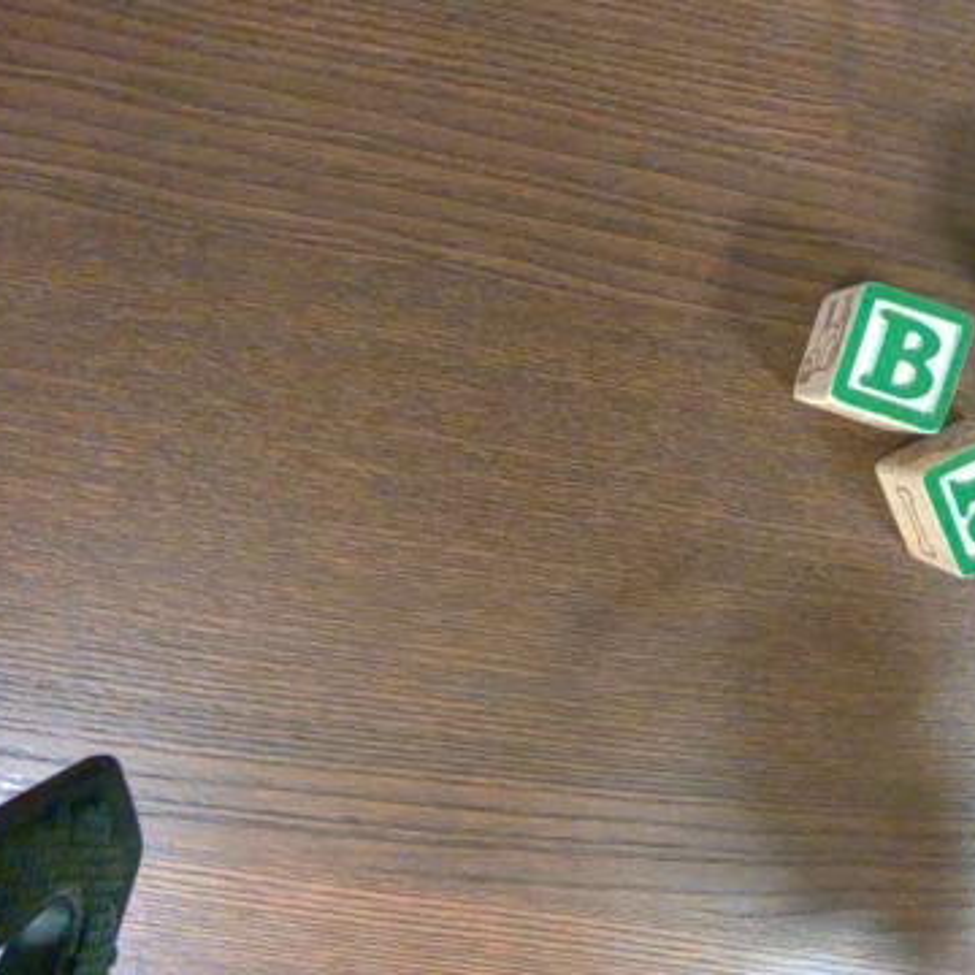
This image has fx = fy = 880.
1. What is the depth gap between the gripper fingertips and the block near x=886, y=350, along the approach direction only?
Around 135 millimeters forward.
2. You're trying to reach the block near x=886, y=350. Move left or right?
Right, I think.
